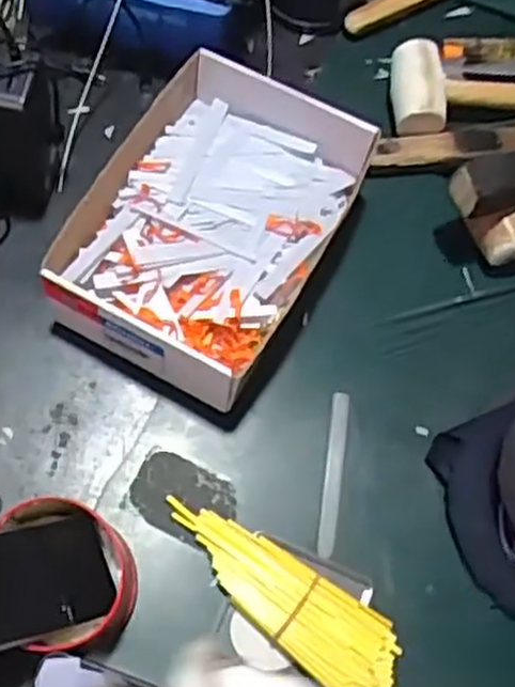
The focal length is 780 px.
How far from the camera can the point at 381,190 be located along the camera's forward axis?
0.726 m

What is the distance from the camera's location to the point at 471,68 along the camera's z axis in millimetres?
795

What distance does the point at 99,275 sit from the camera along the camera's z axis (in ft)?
2.016

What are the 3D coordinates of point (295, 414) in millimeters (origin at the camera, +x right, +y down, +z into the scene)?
(29, 58, 641)

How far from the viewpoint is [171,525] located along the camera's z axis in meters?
0.587

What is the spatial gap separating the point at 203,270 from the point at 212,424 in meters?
0.124

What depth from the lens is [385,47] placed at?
0.805 m

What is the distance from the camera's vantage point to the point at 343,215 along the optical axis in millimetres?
693

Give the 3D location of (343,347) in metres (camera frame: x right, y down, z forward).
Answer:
(0.068, 0.005, 0.664)

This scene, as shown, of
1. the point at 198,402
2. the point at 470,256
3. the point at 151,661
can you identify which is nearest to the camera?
the point at 151,661

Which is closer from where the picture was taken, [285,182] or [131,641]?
[131,641]

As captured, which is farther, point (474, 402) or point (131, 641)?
point (474, 402)

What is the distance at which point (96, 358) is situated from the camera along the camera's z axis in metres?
0.639

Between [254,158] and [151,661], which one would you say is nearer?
[151,661]

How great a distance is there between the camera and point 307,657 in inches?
21.37

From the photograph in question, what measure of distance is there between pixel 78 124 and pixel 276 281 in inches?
9.87

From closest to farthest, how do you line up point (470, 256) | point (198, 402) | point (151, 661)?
point (151, 661), point (198, 402), point (470, 256)

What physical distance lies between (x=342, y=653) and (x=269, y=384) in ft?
0.695

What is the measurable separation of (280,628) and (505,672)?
180 millimetres

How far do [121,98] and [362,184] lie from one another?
235mm

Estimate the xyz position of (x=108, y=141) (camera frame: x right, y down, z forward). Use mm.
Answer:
(-140, -186, 731)

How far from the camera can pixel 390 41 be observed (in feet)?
2.643

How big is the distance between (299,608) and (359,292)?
27.7cm
